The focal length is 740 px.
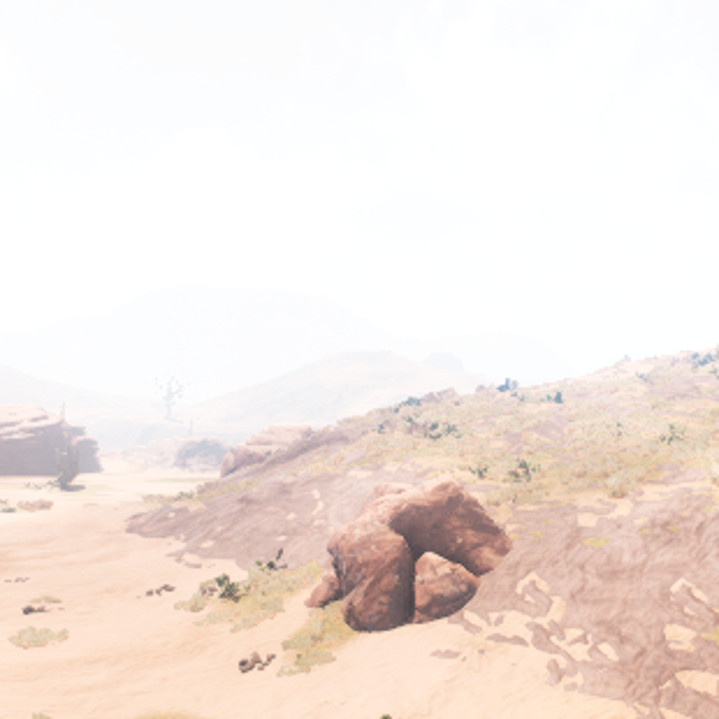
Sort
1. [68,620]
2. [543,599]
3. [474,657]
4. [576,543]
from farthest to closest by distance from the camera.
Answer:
1. [68,620]
2. [576,543]
3. [543,599]
4. [474,657]

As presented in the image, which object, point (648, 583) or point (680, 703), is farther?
point (648, 583)

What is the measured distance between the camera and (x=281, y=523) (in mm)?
21045

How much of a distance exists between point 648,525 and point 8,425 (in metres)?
56.4

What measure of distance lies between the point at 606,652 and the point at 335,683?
179 inches

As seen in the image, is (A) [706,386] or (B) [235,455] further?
(B) [235,455]

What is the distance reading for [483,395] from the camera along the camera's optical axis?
3005 centimetres

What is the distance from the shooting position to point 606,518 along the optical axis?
49.1 feet

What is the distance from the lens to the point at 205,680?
12.8m

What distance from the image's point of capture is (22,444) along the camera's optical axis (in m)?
59.3

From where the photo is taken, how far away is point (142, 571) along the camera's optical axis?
21.2m

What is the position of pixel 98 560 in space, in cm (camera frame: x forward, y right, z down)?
(2380, -783, 635)

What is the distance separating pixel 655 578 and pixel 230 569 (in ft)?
36.5

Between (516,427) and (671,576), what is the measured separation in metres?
11.6

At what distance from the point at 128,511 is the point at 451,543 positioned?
20.2 meters

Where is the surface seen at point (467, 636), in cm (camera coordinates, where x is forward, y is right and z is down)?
(1284, 198, 507)

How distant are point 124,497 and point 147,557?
2301cm

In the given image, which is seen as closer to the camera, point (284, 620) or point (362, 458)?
point (284, 620)

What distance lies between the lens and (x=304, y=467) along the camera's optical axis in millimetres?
25977

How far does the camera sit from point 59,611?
1759 cm

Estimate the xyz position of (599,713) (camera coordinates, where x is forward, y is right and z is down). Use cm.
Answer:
(990, 349, 518)

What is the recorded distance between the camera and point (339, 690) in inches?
465

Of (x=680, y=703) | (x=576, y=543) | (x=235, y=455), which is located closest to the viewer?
(x=680, y=703)
